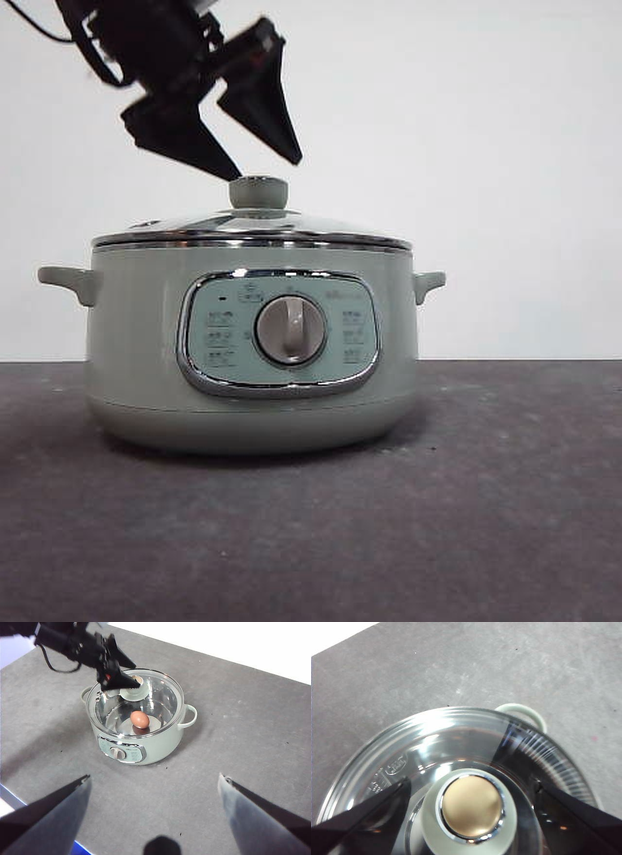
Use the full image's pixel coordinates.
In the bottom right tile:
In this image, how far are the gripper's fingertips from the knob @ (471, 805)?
16mm
